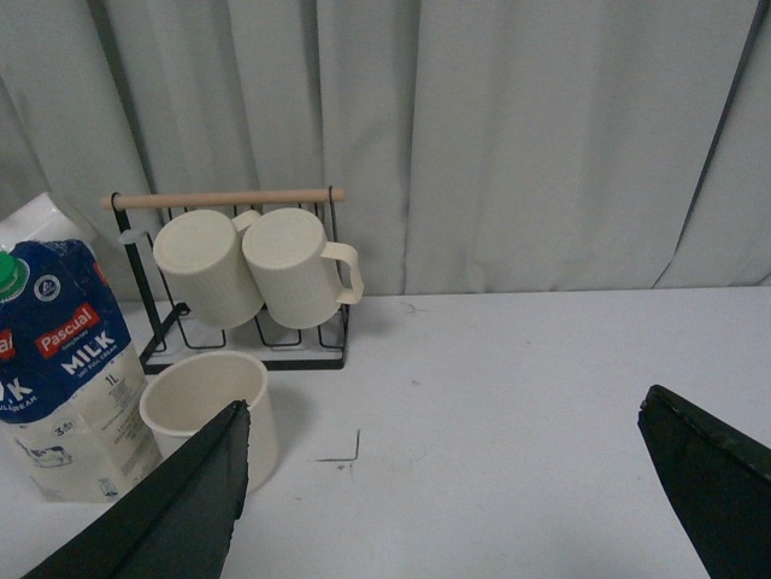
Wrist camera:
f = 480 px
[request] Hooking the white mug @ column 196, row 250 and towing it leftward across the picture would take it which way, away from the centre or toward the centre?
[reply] Away from the centre
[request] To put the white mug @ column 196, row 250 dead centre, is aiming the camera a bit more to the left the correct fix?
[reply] Yes
